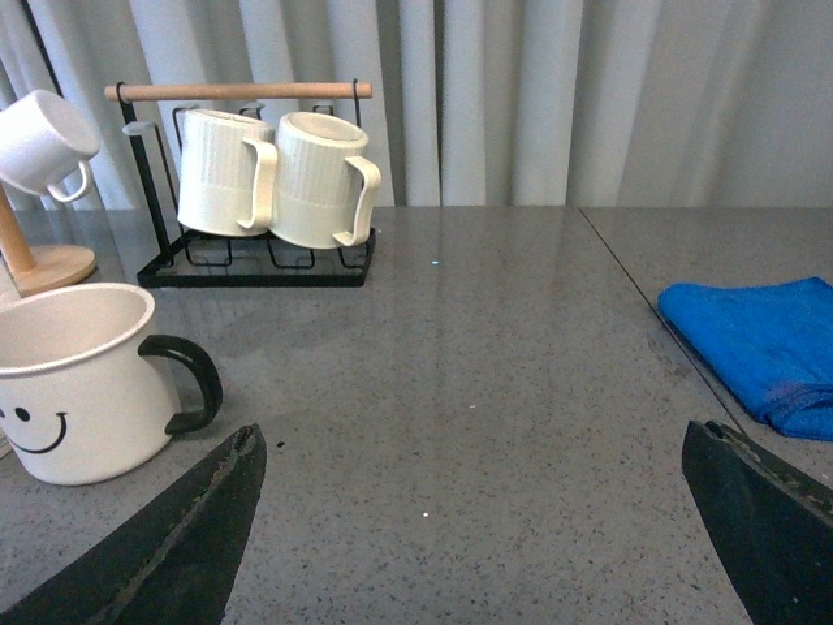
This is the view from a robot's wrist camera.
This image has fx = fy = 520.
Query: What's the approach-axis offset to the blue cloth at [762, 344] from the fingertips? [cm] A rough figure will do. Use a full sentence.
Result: Ignoring sideways offset, the blue cloth at [762, 344] is ahead of the fingertips along the gripper's axis by 24 cm.
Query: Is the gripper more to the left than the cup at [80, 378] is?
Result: no
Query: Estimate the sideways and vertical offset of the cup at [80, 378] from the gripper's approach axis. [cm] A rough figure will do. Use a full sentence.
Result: In the gripper's own frame, pointing the fingers straight at the cup at [80, 378] calls for a shift of 18 cm left and 8 cm down.
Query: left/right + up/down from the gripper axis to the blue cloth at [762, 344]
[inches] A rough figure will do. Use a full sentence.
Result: To center the blue cloth at [762, 344] on the tool axis, the gripper moves 10 in right and 5 in down.
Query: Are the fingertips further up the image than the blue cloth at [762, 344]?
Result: No.
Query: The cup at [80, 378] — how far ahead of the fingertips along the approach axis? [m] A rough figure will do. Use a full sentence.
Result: The cup at [80, 378] lies ahead of the gripper tips, along the gripper axis, by 0.13 m.
